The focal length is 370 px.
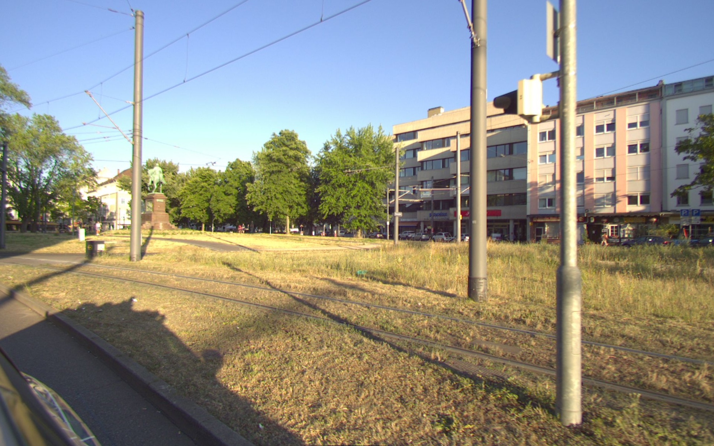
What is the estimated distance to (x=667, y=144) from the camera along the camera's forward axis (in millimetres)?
41142

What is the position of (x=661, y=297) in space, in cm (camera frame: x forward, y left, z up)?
(823, -688, -164)

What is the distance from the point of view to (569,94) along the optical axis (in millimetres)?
2668

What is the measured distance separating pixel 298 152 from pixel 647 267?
5263 centimetres

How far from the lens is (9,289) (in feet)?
28.0

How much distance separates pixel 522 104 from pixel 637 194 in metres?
51.3

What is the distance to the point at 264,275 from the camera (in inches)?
469

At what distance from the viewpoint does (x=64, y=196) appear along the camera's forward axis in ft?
245

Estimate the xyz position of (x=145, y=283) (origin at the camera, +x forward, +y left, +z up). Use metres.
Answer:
(10.44, 5.79, -1.69)

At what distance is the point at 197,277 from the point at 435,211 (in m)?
64.0

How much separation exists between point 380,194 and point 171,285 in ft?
144

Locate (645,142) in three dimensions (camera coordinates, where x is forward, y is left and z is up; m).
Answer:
(42.66, -33.73, 8.89)

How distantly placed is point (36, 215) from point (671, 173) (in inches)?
3946

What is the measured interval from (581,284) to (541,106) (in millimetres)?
7852

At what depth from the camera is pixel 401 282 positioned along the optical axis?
10556 millimetres

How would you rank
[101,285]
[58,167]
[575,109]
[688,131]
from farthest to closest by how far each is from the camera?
1. [58,167]
2. [688,131]
3. [101,285]
4. [575,109]

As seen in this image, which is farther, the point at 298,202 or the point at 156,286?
the point at 298,202

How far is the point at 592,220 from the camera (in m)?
44.9

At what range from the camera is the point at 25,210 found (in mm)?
66424

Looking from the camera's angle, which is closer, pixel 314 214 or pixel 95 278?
pixel 95 278

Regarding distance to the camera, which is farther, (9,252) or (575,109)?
(9,252)

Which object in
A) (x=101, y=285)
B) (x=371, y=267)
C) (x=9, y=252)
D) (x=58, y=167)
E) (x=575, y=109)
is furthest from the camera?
(x=58, y=167)

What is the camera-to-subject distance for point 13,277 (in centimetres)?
1080
